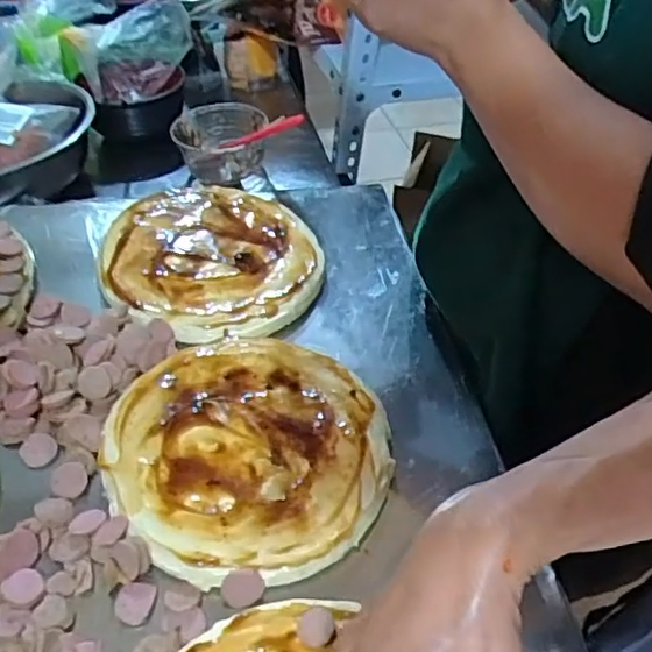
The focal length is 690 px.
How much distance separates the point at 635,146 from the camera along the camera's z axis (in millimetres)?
353

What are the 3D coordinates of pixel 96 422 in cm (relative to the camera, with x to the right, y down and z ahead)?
(-16.8, 7.0, 50.0)

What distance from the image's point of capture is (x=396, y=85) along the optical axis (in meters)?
0.896

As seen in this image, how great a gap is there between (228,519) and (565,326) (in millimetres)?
266

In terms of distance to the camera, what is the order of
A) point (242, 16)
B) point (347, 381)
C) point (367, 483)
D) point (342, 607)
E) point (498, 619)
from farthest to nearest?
point (242, 16) → point (347, 381) → point (367, 483) → point (342, 607) → point (498, 619)

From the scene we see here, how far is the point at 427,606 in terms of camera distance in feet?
0.831

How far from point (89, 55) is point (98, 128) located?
9.2cm

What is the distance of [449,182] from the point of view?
526 mm

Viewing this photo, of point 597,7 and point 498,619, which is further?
point 597,7

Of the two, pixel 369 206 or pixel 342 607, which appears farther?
pixel 369 206

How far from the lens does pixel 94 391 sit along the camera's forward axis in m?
0.519

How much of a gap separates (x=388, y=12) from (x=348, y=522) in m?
0.322

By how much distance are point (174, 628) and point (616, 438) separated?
281 mm

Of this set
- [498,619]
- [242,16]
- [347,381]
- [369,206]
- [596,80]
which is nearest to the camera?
[498,619]

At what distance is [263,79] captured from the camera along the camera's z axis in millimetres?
1027

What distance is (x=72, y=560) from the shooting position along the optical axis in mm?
436

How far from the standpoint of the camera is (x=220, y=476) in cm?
47.5

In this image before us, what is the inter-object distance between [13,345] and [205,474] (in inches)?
7.97

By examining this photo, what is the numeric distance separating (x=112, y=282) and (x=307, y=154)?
1.231 ft

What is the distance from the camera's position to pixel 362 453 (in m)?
0.486

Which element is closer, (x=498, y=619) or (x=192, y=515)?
(x=498, y=619)

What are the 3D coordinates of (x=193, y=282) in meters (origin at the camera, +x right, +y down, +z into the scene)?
(-0.116, -0.038, 0.602)

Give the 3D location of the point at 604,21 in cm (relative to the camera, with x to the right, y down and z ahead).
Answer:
(15.8, -17.3, 39.0)
